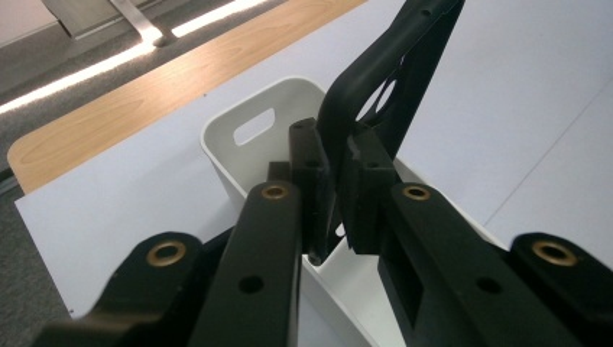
[request] Relative to the camera, is the spot at pixel x=109, y=101 farther off than the spot at pixel x=269, y=101?
(A) Yes
(B) No
[reply] A
[request] What's the distance from my viewpoint to the spot at pixel x=524, y=122?
(A) 18 centimeters
(B) 65 centimeters
(C) 34 centimeters
(D) 9 centimeters
[reply] C
[request] Tell which is farther away: the spot at pixel x=278, y=20 or the spot at pixel x=472, y=237.
(A) the spot at pixel x=472, y=237
(B) the spot at pixel x=278, y=20
[reply] B
[request] Say which is nearer to the lens: the spot at pixel x=255, y=249 or the spot at pixel x=534, y=120.
(A) the spot at pixel x=534, y=120
(B) the spot at pixel x=255, y=249
[reply] B
[request] how far is it the spot at pixel x=109, y=101 to the spot at pixel x=524, y=122
(A) 69 centimeters
(B) 33 centimeters
(C) 48 centimeters
(D) 23 centimeters
[reply] C
[request] dist the spot at pixel x=534, y=120 to the spot at pixel x=255, y=249?
(A) 39 centimeters
(B) 83 centimeters
(C) 175 centimeters
[reply] A
